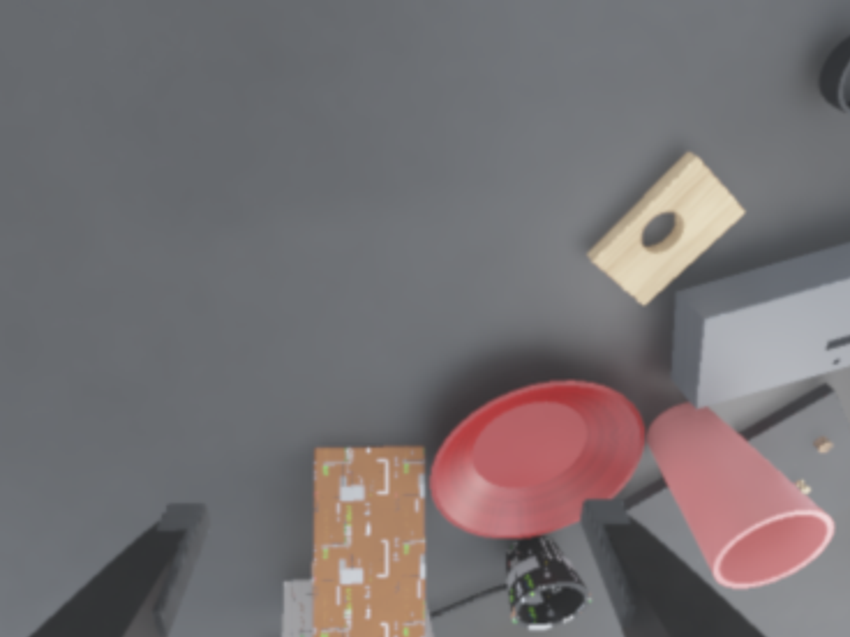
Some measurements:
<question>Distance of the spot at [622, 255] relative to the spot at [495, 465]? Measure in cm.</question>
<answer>17</answer>
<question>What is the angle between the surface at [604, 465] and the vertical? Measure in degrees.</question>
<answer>55</answer>
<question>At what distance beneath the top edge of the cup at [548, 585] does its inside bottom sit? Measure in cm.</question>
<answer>4</answer>
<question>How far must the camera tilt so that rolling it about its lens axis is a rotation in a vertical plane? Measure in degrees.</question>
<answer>56</answer>
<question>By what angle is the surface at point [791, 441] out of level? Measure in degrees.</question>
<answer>0</answer>
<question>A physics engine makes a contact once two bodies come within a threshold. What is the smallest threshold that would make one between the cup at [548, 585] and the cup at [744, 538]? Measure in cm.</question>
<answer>10</answer>
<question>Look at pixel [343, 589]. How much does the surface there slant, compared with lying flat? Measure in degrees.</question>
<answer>40</answer>
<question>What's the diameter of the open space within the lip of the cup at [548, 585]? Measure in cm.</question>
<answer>5</answer>
